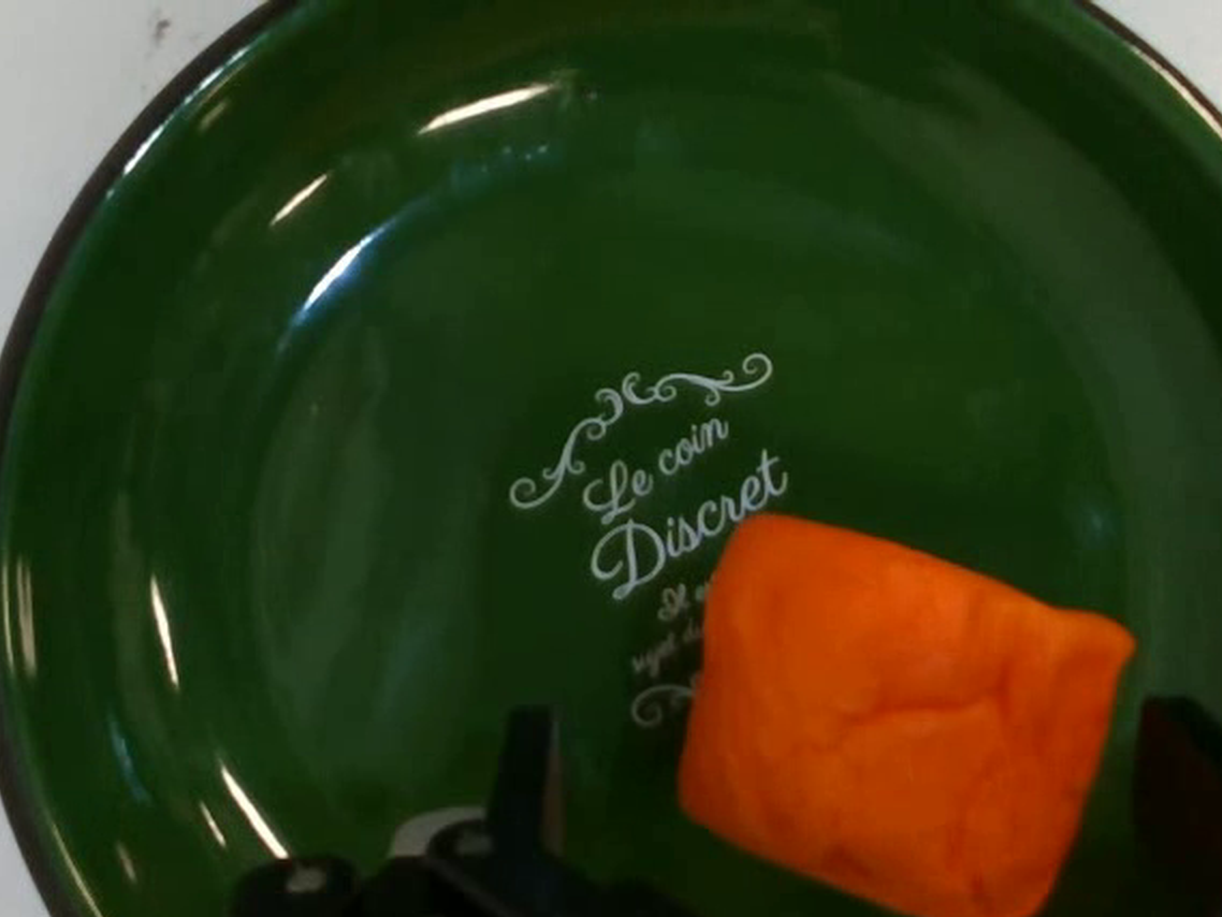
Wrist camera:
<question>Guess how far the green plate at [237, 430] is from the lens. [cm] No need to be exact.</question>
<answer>23 cm</answer>
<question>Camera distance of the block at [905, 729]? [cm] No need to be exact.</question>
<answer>17 cm</answer>
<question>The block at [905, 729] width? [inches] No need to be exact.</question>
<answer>2 in</answer>
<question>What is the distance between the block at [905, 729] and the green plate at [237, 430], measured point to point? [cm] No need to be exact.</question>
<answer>13 cm</answer>
